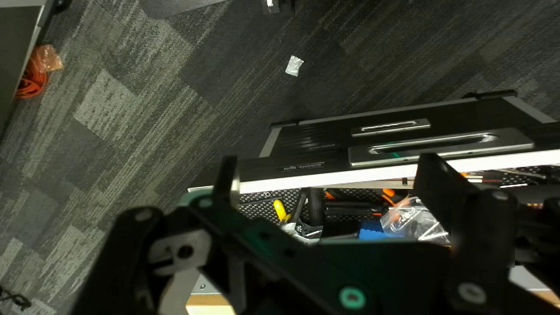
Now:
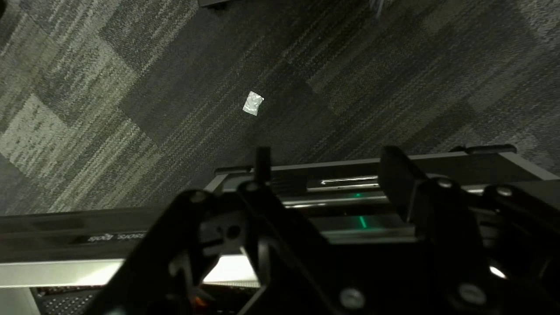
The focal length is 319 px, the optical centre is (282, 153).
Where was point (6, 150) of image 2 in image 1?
[83, 118]
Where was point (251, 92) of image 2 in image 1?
[292, 56]
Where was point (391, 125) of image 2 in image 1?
[413, 78]
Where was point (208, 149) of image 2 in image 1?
[256, 107]
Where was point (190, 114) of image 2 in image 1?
[240, 79]
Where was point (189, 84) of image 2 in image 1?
[238, 52]
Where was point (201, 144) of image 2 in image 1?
[250, 103]
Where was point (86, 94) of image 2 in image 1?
[150, 66]
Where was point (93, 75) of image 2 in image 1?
[155, 50]
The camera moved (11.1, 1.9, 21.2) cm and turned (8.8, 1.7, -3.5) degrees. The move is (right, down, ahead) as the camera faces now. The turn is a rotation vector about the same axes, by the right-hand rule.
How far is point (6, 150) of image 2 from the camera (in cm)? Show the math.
Same point in image 1: (83, 118)
Lens distortion: small
Corrected for the turn = (83, 118) rotated by (-8.8, -1.7, 3.5) degrees = (72, 154)
Shift in x = 72 − 6 = 66 px
Pixels from centre = 72 − 282 = -210 px
Depth = (focal length × move right − pixels from centre × move ahead) / shift = (319 × 11.1 − (-210) × 21.2) / 66 = (3540.9 − (-4452)) / 66 = 7992.9 / 66 = 121.1 cm
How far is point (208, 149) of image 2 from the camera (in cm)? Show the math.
Same point in image 1: (256, 107)
Lens distortion: small
Corrected for the turn = (256, 107) rotated by (-8.8, -1.7, 3.5) degrees = (248, 154)
Shift in x = 248 − 208 = 40 px
Pixels from centre = 248 − 282 = -34 px
Depth = (focal length × move right − pixels from centre × move ahead) / shift = (319 × 11.1 − (-34) × 21.2) / 40 = (3540.9 − (-720.8)) / 40 = 4261.7 / 40 = 106.5 cm
